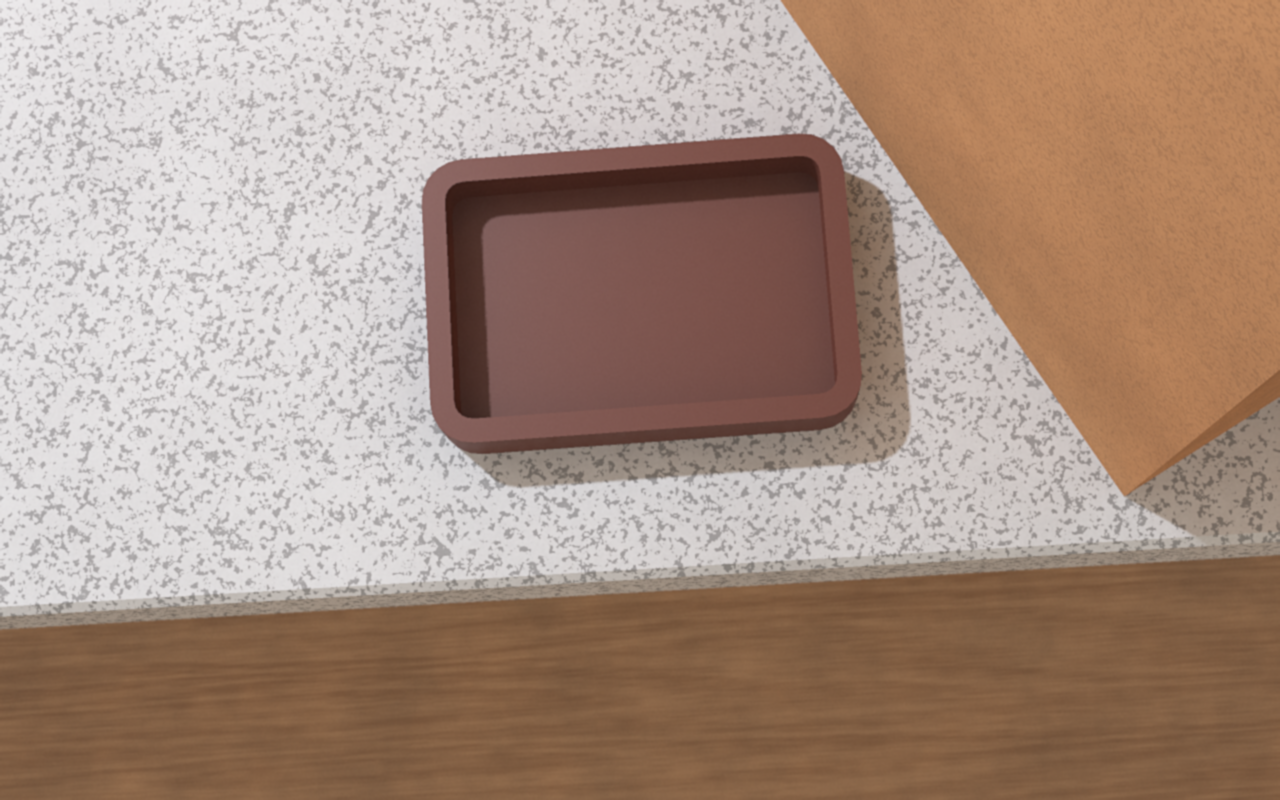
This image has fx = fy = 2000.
Give the depth of pixel column 598, row 638 relative to the camera. Roughly is fine. 119 cm
What's the depth to pixel column 353, row 485? Roughly is fine. 44 cm
I need the actual distance from the tray at column 640, row 294 to pixel column 741, row 424, not the on-screen one. Roughly is fine. 4 cm
